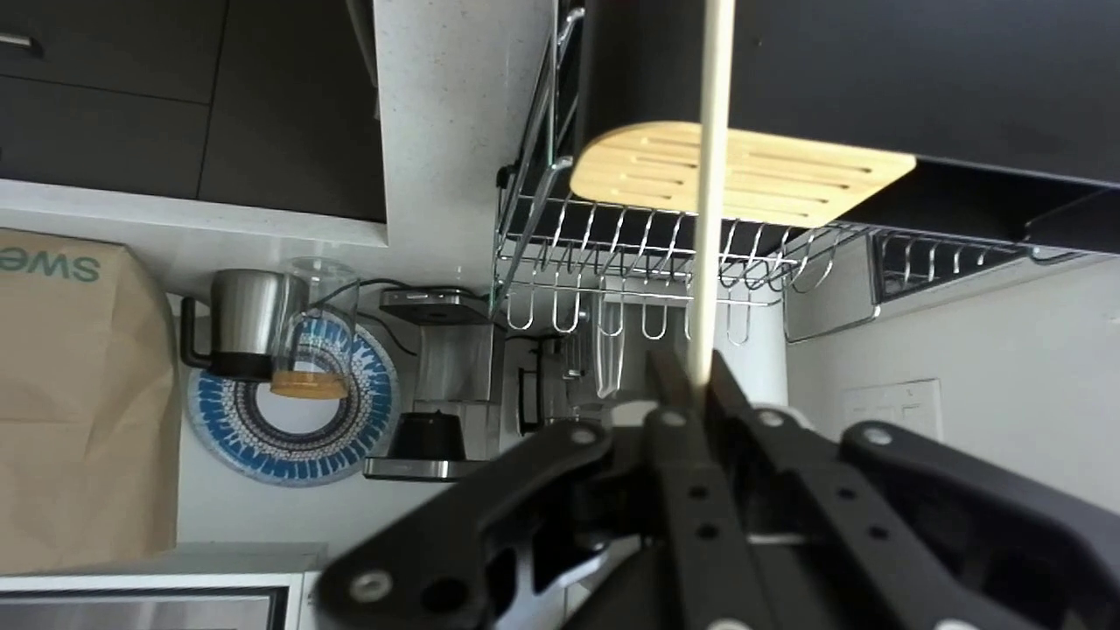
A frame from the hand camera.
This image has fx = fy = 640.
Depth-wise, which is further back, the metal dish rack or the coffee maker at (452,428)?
the coffee maker
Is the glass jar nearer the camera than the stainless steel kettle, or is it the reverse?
the stainless steel kettle
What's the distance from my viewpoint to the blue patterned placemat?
approximately 1.397 meters
